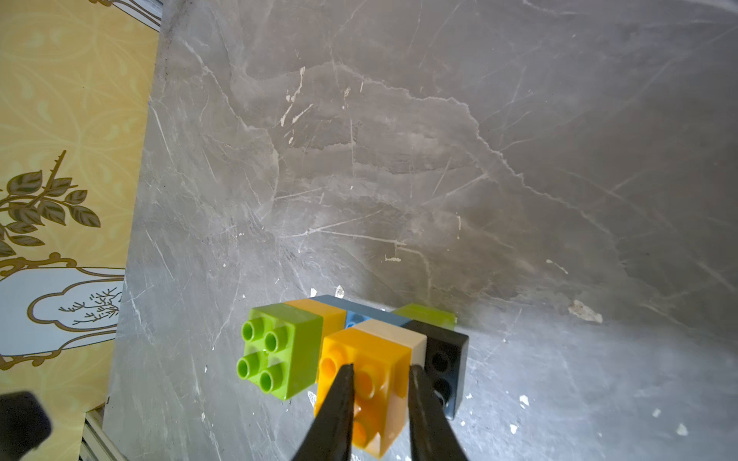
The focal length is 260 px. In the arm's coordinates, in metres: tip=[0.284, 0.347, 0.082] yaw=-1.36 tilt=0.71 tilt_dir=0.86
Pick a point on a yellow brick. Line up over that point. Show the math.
Yellow brick: at (376, 352)
Spot straight below the gripper: (380, 378)
Error right in the image: about 0.002 m
Error up in the image: about 0.012 m
Image right, in the arm's axes = (cos(yaw), sin(yaw)) = (cos(-1.36), sin(-1.36)) = (0.209, -0.978)
Image up, in the arm's axes = (-sin(yaw), cos(yaw)) = (0.978, 0.209)
Move = error right * image right + error up * image up = 0.002 * (0.209, -0.978) + 0.012 * (0.978, 0.209) = (0.012, 0.001) m
New position = tip + move = (0.284, 0.347) + (0.012, 0.001) = (0.296, 0.348) m
Length of the move = sqrt(0.012^2 + 0.001^2) = 0.012 m
Lined up to begin with (within 0.02 m)? 0.012 < 0.02, so yes
